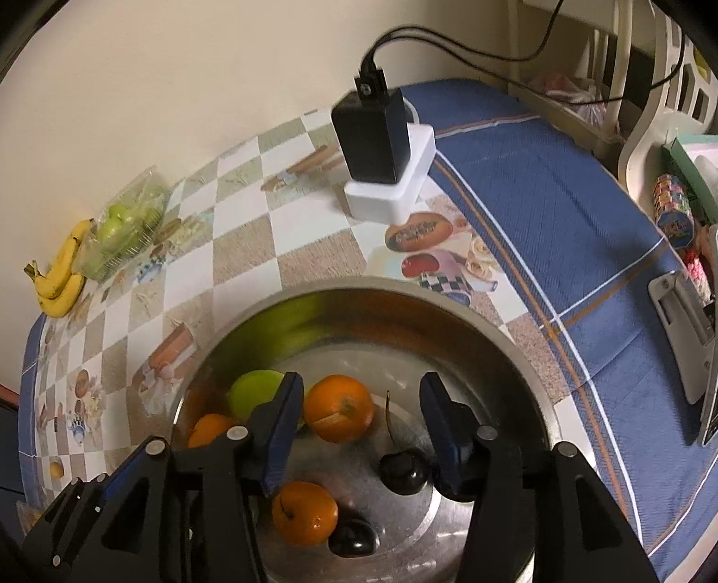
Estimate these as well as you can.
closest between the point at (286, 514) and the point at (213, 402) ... the point at (286, 514)
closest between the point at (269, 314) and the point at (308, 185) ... the point at (269, 314)
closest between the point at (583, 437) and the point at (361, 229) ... the point at (583, 437)
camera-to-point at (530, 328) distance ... 156 mm
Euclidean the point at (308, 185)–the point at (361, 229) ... 87 mm
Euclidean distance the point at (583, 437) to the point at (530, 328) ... 81 mm
